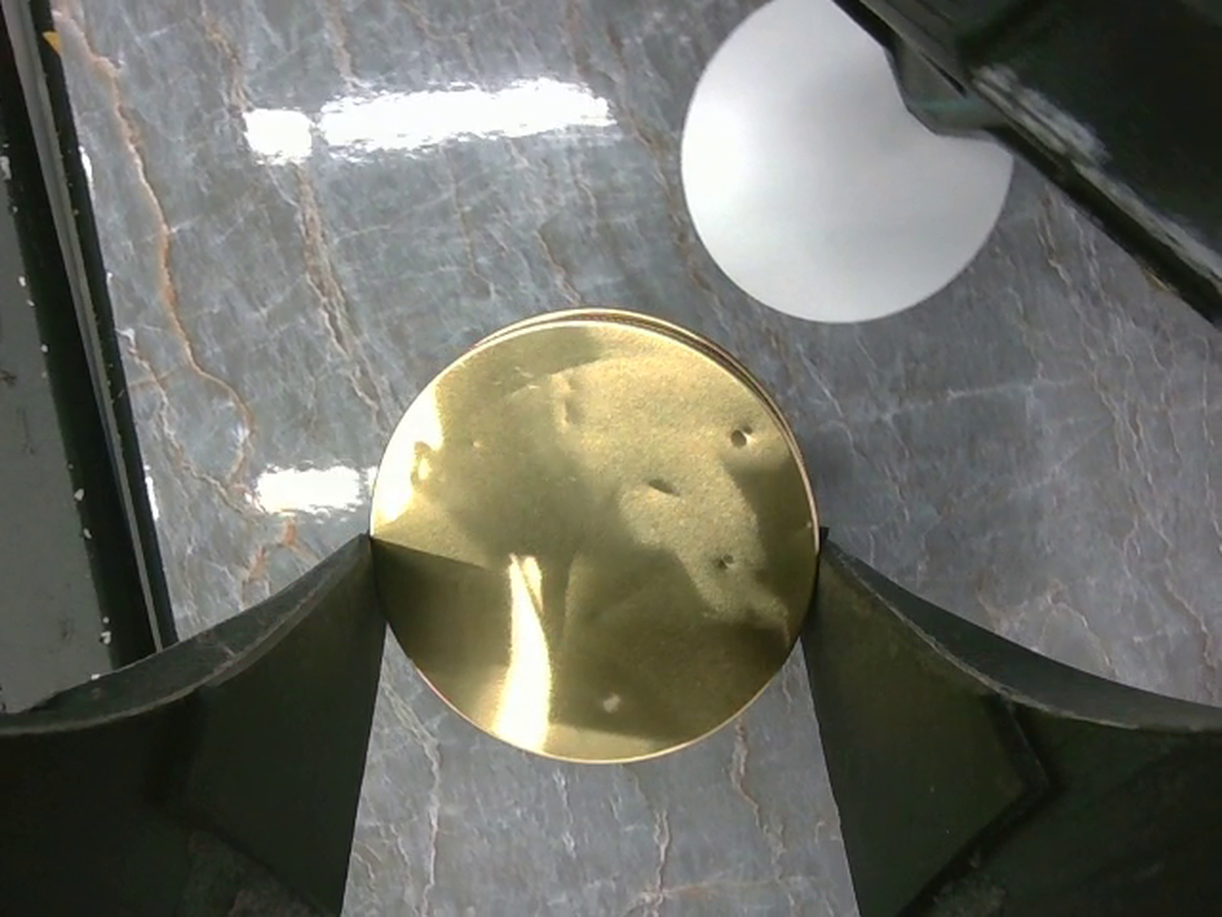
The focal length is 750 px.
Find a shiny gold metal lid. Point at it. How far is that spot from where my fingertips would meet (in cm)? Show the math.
Where the fingertips would meet: at (598, 564), depth ≈ 14.9 cm
Shiny gold metal lid: at (596, 533), depth ≈ 13.2 cm
Ahead = object depth − fingertip depth = 13.2 − 14.9 = -1.7 cm
Right of the fingertips ≈ 0.0 cm
Down from the fingertips ≈ -0.8 cm
Distance = √(ahead² + right² + down²) = √((-1.7)² + 0.0² + (-0.8)²) = 1.9 cm
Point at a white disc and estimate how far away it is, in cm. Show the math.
Position in the image: (833, 209)
Opposite edges: (705, 74), (946, 283)
Apparent size = √((946 − 705)² + (283 − 74)²) = 319 px
Physical size ≈ 8.0 cm
Distance = focal length × physical size ÷ apparent size = 750 × 8.0 ÷ 319 = 18.8 cm
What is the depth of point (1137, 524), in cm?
19.9
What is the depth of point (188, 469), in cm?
21.1
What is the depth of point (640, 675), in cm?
13.4
